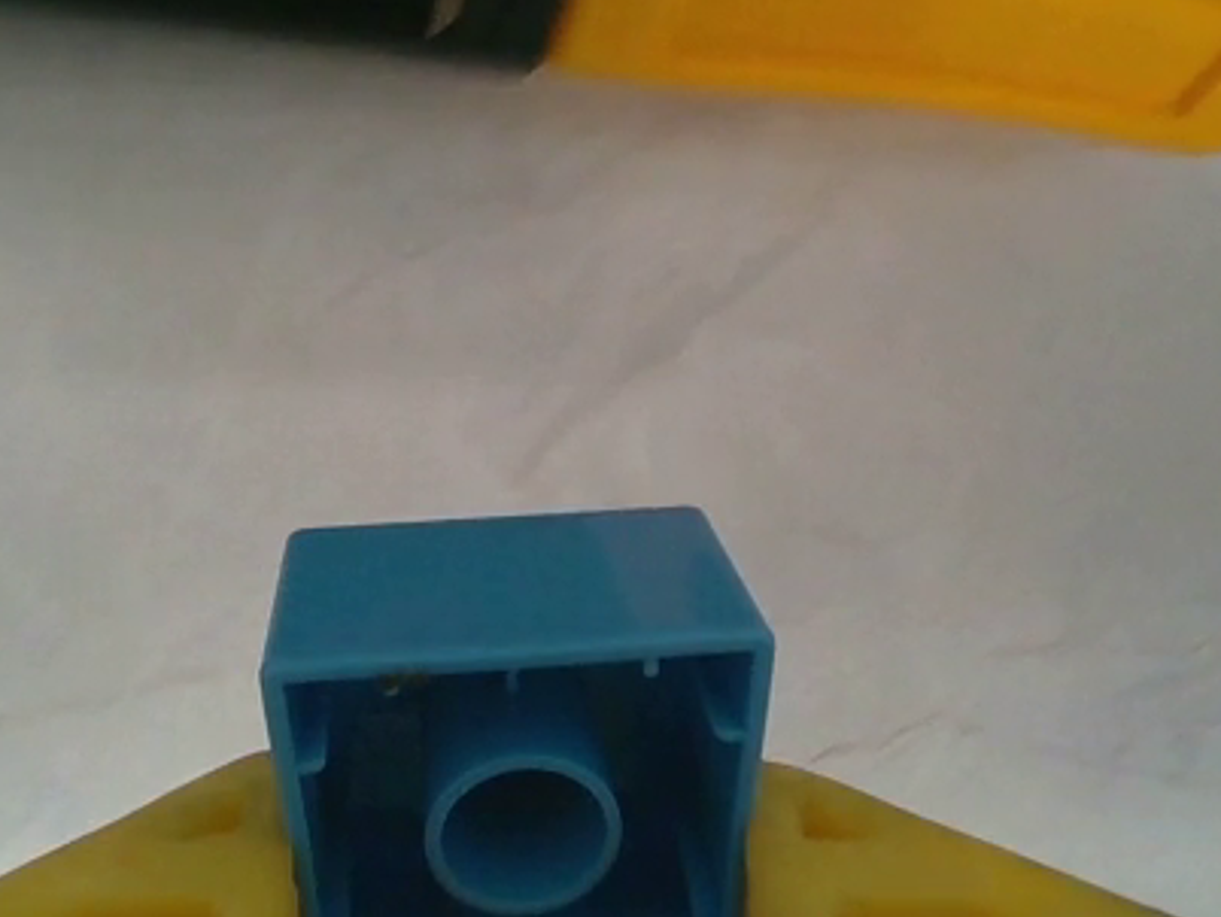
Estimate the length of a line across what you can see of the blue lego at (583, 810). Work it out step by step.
Real span ≈ 2.9 cm
Opposite edges: (283, 810), (748, 810)
Apparent span = 748 - 283 = 465 px
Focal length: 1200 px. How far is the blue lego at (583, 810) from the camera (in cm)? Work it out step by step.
Distance = focal length × real span / apparent span = 1200 × 2.9 / 465 = 7.5 cm
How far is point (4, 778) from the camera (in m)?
0.187
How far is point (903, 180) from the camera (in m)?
0.216
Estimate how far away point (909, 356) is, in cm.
21.9
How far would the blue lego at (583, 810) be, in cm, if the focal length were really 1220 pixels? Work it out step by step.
Distance = focal length × real span / apparent span = 1220 × 2.9 / 465 = 7.6 cm
